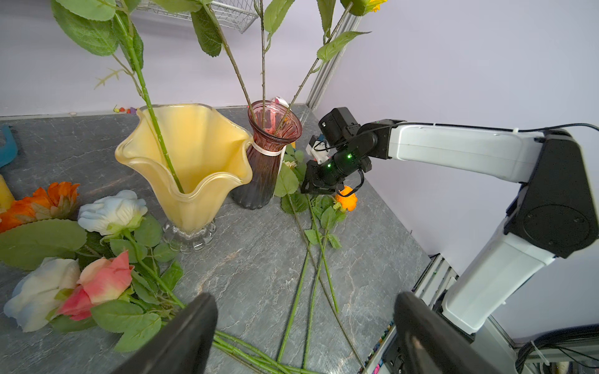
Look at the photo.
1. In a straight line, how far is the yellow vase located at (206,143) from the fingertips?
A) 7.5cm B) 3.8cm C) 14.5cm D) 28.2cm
D
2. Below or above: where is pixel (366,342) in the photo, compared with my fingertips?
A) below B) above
A
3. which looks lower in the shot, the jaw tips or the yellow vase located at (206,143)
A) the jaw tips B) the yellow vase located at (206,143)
A
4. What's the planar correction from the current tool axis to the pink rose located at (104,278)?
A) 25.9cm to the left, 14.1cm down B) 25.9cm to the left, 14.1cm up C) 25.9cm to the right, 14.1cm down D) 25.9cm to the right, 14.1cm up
A
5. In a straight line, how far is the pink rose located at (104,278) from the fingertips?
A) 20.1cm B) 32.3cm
B
